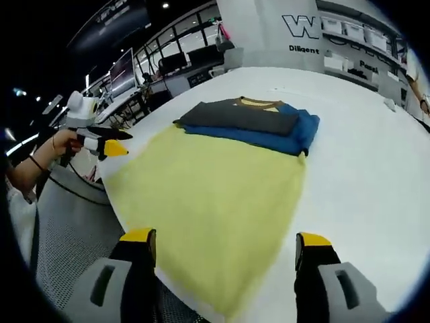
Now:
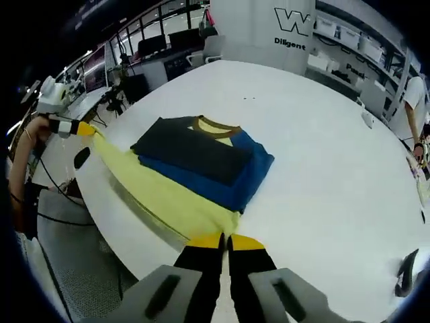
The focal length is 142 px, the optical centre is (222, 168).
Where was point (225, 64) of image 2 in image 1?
[248, 69]
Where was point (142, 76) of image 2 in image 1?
[166, 92]
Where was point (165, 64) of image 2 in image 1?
[189, 79]
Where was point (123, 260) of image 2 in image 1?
hidden
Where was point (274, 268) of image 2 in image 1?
on the gripper
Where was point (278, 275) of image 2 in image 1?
on the gripper
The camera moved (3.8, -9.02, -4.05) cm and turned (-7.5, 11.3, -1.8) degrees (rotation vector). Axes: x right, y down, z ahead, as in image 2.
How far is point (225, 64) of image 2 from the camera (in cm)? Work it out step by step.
In image 1: (248, 69)
Lens distortion: too large to triangulate
Estimated depth ≈ 79.3 cm
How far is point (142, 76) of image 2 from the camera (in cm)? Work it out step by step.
In image 1: (166, 92)
Lens distortion: too large to triangulate
Estimated depth ≈ 174.3 cm
